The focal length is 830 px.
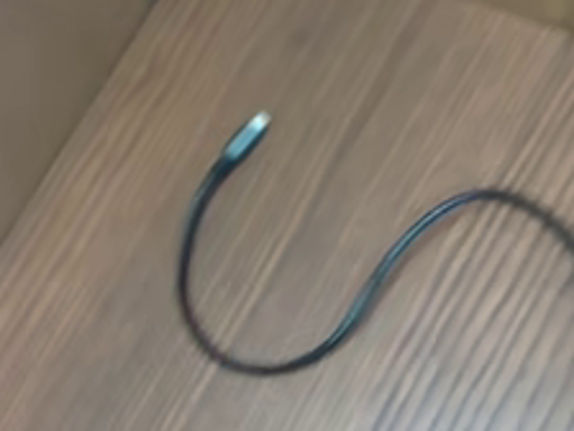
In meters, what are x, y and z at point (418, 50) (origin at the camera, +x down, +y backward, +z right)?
(-0.091, -0.455, 0.074)

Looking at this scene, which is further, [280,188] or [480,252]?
[280,188]

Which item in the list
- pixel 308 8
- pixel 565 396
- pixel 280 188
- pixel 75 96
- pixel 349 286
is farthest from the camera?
pixel 75 96

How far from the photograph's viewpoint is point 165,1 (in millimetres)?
541

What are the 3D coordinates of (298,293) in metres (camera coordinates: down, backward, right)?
(0.041, -0.438, 0.008)

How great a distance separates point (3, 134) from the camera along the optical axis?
501 millimetres

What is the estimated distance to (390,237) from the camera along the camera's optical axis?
426 millimetres

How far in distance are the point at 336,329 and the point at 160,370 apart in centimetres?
10.2

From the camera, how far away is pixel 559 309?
1.238ft

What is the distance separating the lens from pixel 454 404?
0.384 metres

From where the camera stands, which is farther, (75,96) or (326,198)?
(75,96)

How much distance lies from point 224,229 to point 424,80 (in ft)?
0.446

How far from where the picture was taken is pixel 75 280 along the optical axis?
0.499 meters

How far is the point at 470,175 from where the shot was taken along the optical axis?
0.418 m

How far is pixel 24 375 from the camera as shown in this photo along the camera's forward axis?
0.492 m

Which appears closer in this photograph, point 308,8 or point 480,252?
point 480,252

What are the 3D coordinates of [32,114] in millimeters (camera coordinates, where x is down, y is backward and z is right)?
(-57, -510, -143)

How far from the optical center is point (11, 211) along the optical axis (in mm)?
528

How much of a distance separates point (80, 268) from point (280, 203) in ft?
0.412

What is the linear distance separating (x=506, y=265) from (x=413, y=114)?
0.100m

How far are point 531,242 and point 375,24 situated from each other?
0.523ft

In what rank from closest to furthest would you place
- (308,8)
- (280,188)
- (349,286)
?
1. (349,286)
2. (280,188)
3. (308,8)

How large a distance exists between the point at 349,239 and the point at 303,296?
3.8 cm
